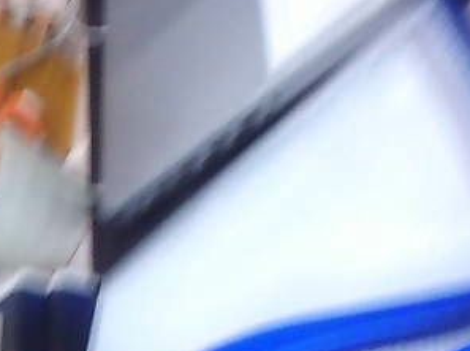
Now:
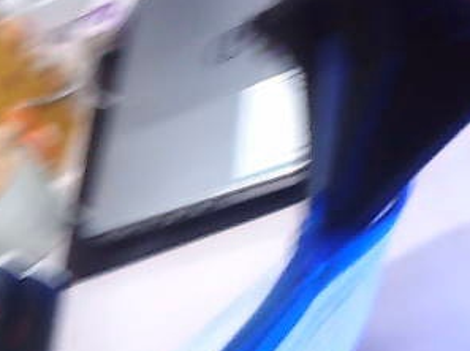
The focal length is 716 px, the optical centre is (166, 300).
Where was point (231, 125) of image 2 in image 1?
[250, 0]
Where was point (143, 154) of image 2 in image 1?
[149, 85]
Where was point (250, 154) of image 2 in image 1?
[282, 29]
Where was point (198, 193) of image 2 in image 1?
[227, 114]
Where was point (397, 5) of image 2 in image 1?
out of view
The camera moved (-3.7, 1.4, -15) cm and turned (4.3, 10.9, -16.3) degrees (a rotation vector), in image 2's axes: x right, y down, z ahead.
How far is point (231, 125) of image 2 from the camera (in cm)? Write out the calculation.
Match in image 1: (250, 0)
Lens distortion: small
With the camera's turn undone = (250, 0) rotated by (-4.3, -10.9, 16.3) degrees = (185, 80)
Shift in x = 185 - 231 = -46 px
Pixels from centre = 185 - 166 = 19 px
Depth = (focal length * move right - pixels from centre * move ahead) / shift = (716 * (-3.7) - 19 * (-15)) / (-46) = (-2649.2 - (-285)) / (-46) = -2364.2 / (-46) = 51.4 cm
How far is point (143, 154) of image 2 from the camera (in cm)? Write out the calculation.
Match in image 1: (149, 85)
Lens distortion: small
With the camera's turn undone = (149, 85) rotated by (-4.3, -10.9, 16.3) degrees = (68, 124)
Shift in x = 68 - 143 = -75 px
Pixels from centre = 68 - 166 = -98 px
Depth = (focal length * move right - pixels from centre * move ahead) / shift = (716 * (-3.7) - (-98) * (-15)) / (-75) = (-2649.2 - 1470) / (-75) = -4119.2 / (-75) = 54.9 cm
